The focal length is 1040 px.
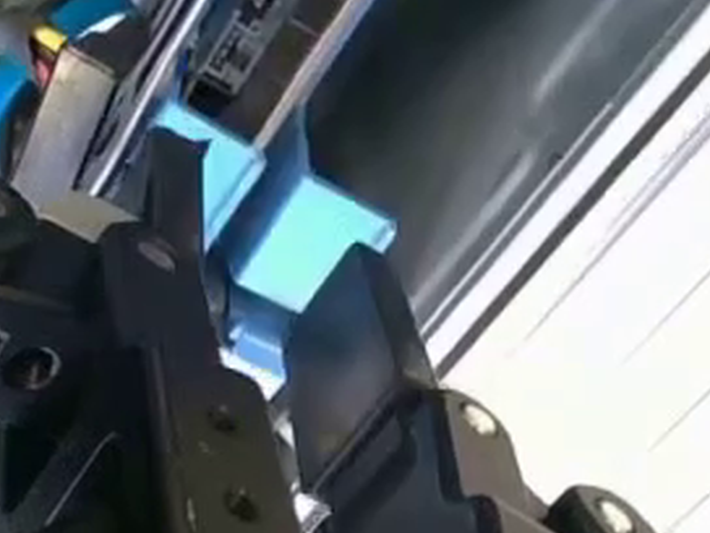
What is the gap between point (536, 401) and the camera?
1.377ft

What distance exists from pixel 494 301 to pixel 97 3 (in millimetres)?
112

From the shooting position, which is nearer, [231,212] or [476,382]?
[231,212]

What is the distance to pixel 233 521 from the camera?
0.081 meters

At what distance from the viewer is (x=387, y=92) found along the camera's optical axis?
284mm

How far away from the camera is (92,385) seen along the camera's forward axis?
0.102 metres

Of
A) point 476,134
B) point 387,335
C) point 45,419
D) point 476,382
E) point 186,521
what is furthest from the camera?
point 476,382

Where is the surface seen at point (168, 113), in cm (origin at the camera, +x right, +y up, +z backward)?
(-3.3, 2.7, -18.3)

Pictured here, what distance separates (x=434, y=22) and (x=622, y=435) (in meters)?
0.217

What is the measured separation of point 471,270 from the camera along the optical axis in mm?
201

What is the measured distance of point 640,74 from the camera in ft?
0.596

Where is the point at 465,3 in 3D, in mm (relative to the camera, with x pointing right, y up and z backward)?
(28, 67, -271)

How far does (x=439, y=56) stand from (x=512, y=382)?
18.1cm

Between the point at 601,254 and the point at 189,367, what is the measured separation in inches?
12.17

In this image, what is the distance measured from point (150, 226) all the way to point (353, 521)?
0.044 m

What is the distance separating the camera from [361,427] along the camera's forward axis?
0.136 metres

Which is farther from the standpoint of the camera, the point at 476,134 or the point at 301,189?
the point at 476,134

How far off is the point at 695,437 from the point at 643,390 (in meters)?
0.035

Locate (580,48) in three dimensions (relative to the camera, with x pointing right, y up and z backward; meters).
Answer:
(0.044, 0.043, -0.210)

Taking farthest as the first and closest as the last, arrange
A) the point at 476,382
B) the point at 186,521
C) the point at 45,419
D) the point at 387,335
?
the point at 476,382 → the point at 387,335 → the point at 45,419 → the point at 186,521

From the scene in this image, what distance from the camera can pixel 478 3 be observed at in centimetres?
26.4

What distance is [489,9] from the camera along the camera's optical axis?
0.846ft

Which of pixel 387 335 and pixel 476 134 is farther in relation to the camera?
pixel 476 134
